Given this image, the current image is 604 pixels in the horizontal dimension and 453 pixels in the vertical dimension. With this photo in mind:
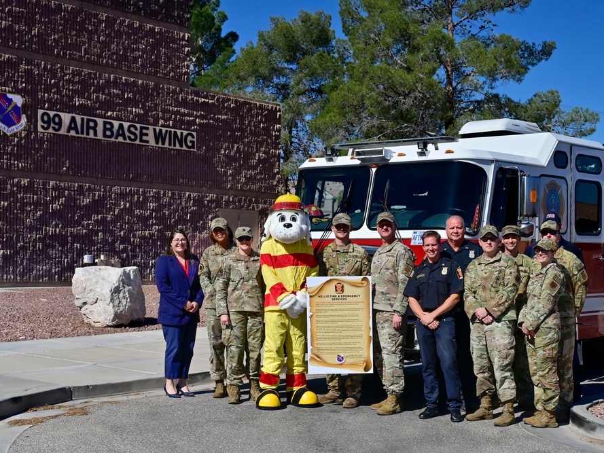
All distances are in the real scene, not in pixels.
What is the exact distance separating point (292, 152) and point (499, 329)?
118 ft

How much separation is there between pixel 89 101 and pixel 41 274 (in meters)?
5.40

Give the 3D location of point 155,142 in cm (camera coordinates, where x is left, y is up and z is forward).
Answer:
(473, 270, 2732)

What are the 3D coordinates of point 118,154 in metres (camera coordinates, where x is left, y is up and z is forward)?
(5.73, 2.25, 26.39)

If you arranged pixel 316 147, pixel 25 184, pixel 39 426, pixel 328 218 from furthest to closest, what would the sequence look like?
pixel 316 147, pixel 25 184, pixel 328 218, pixel 39 426

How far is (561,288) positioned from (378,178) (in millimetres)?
2786

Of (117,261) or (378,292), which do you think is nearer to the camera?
(378,292)

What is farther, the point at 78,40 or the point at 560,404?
the point at 78,40

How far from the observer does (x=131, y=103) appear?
26.7m

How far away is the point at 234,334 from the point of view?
8926 millimetres

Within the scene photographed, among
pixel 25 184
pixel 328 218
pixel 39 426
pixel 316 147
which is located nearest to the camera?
pixel 39 426

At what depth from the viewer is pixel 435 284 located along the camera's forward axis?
8173mm

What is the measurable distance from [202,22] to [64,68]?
2645 cm

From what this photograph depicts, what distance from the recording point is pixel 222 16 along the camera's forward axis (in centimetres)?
5096

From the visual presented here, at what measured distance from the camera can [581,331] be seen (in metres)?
10.2

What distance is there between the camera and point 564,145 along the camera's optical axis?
10397 millimetres

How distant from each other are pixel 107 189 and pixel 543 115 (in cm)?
1729

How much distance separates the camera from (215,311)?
363 inches

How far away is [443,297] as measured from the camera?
26.8ft

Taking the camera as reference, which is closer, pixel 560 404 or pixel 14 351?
pixel 560 404

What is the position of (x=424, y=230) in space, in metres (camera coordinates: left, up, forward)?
(-1.36, -0.05, 9.35)

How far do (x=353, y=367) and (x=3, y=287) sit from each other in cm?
1740

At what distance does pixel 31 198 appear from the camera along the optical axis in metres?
24.2
